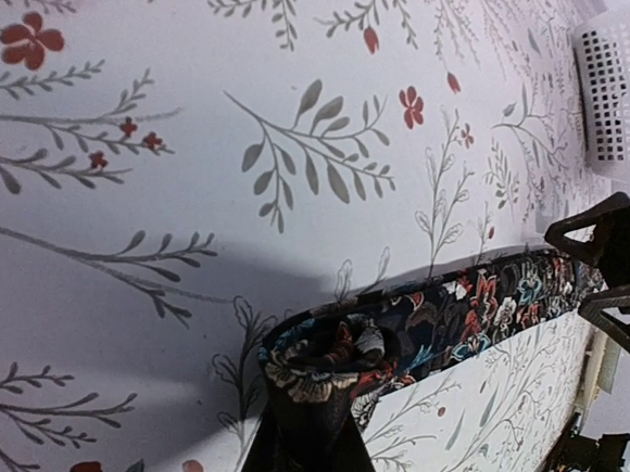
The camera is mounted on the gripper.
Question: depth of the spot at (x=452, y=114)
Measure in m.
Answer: 0.155 meters.

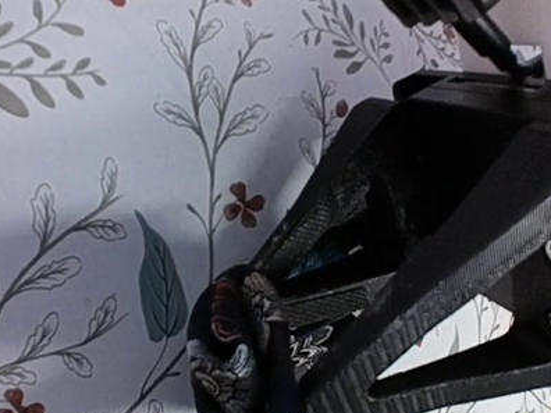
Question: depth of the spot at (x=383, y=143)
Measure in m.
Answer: 0.133 meters.

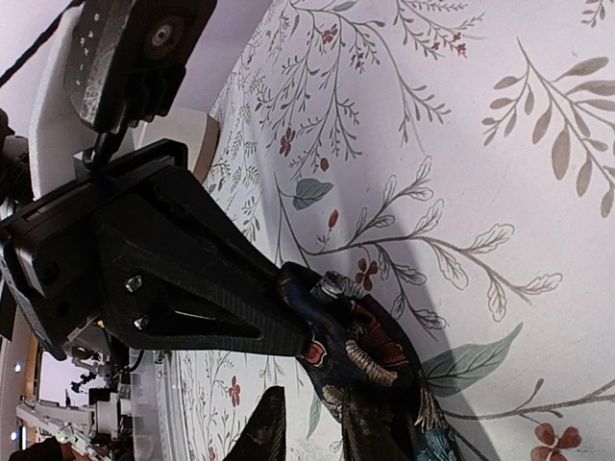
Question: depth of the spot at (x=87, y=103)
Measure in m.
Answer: 0.073 meters.

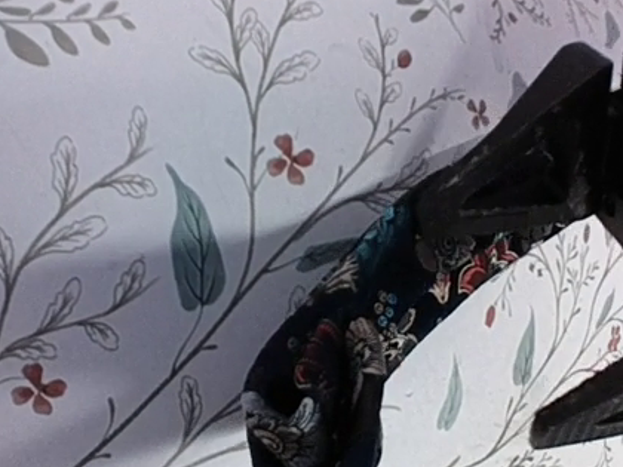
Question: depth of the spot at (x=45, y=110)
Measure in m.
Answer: 0.104 meters.

